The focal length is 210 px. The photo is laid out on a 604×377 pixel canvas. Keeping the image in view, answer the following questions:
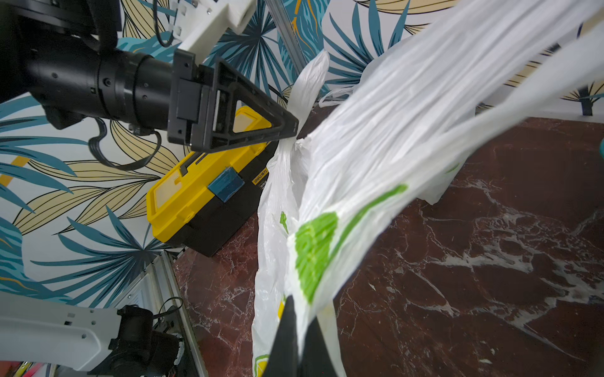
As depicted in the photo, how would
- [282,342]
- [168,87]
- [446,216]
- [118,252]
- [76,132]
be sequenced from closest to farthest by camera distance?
[282,342]
[168,87]
[446,216]
[76,132]
[118,252]

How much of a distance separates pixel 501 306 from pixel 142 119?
1.467ft

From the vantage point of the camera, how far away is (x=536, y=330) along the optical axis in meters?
0.25

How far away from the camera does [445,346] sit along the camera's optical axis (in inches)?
10.67

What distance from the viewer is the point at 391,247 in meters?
0.37

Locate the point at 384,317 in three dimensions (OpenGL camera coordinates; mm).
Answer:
(131, -184, -316)

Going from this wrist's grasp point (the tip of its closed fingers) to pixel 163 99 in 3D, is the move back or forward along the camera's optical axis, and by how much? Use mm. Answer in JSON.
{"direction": "forward", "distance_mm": 79}

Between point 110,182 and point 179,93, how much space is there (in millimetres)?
537

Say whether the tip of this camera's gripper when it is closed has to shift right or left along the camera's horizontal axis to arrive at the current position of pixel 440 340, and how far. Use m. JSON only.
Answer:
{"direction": "right", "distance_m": 0.187}

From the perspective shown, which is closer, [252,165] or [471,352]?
[471,352]

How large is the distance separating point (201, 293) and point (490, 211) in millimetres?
593

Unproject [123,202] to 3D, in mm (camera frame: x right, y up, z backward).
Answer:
(-463, -42, -566)

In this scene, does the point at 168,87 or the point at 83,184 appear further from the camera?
the point at 83,184

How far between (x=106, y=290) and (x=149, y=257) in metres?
0.13

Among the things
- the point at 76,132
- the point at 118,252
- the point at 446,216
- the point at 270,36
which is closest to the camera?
the point at 446,216

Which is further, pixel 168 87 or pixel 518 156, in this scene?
pixel 518 156

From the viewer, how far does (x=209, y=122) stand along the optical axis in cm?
16.4

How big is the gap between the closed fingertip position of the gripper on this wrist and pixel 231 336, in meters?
0.40

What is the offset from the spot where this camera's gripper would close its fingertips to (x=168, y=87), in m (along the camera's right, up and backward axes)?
(-0.106, 0.127, -0.080)

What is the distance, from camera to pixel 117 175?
21.28 inches

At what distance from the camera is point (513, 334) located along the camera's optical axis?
0.25 meters

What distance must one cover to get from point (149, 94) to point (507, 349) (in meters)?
0.45

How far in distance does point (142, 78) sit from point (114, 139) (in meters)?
0.47

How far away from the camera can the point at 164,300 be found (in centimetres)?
54.2

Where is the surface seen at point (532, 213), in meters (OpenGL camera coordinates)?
(0.343, -0.038, -0.309)

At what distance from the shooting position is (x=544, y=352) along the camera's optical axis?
234 mm

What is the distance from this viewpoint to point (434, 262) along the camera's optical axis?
32.8cm
